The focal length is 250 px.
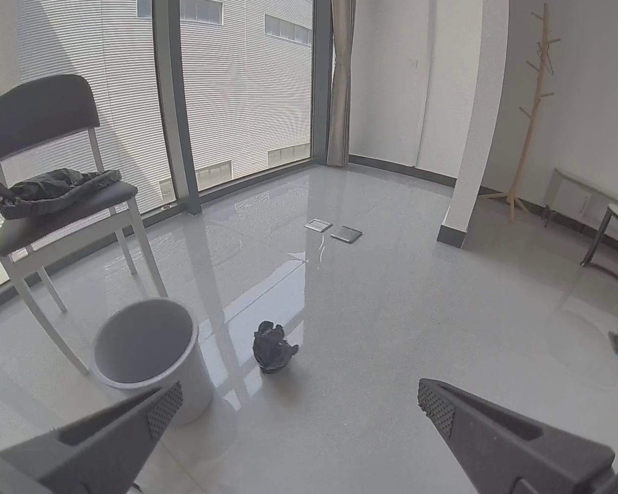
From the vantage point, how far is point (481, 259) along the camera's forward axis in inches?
44.65

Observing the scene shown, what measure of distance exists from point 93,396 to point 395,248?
1299 mm

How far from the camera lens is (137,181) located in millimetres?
1221

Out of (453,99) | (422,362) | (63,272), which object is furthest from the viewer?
(453,99)

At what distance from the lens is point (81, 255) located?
1.01m

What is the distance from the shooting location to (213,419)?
0.49 m

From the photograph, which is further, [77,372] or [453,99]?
[453,99]

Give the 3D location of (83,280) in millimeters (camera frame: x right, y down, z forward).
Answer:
(-1004, 140, 870)

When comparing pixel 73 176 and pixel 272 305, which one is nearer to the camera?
pixel 73 176

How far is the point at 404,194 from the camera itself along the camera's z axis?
186.0 centimetres

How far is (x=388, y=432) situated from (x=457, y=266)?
848mm

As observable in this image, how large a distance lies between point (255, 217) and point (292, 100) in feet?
4.22

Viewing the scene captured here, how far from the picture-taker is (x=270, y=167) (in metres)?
2.09

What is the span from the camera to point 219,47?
51.96 inches

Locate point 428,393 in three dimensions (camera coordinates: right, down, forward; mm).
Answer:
(49, 58, 86)

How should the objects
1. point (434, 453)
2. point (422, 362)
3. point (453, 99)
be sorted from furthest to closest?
1. point (453, 99)
2. point (422, 362)
3. point (434, 453)

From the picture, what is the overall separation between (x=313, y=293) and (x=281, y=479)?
1.949ft

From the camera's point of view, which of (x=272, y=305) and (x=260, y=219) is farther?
(x=260, y=219)

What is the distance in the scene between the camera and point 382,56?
1.95 metres

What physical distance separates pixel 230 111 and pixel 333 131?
1041 millimetres

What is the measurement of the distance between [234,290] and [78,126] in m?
0.79

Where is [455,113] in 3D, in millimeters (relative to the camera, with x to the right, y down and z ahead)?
(1245, -1142, 1836)

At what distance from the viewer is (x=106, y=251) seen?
1.07 metres
